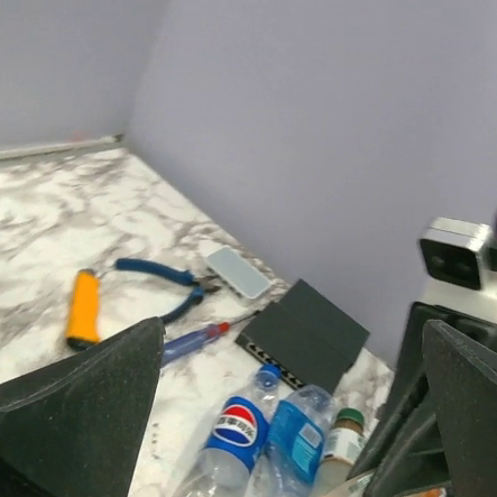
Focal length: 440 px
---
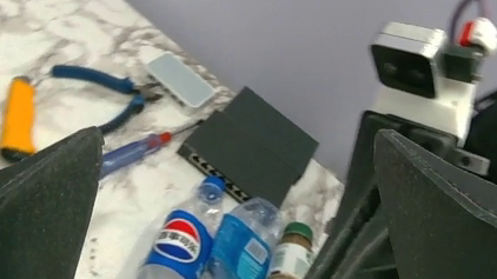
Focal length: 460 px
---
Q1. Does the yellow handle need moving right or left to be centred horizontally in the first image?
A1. right

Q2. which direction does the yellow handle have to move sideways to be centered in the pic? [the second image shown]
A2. right

